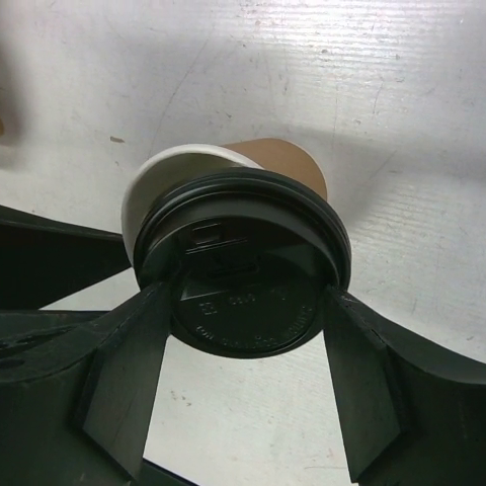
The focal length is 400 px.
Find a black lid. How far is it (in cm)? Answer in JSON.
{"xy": [248, 245], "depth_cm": 13.9}
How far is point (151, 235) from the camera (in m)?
0.15
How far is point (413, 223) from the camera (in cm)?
22.0
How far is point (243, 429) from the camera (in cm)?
34.6
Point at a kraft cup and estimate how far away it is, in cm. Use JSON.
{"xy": [183, 162], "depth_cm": 15.7}
